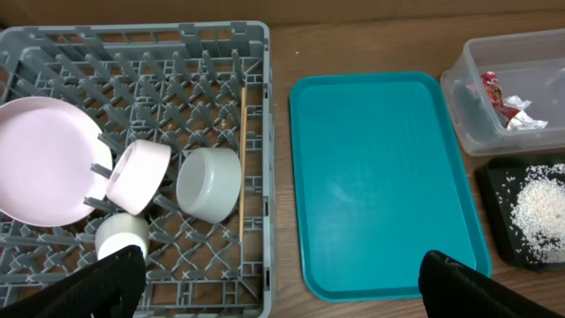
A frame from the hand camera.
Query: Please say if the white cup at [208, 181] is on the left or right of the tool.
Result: To line up with the white cup at [208, 181], the gripper must shift left.
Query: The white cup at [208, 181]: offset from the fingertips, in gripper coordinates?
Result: In the end effector's own frame, reaching the white cup at [208, 181] takes a move of 101 mm left, 125 mm down and 265 mm forward.
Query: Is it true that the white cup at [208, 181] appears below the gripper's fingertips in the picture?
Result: No.
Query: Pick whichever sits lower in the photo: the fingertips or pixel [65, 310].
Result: Pixel [65, 310] is lower in the photo.
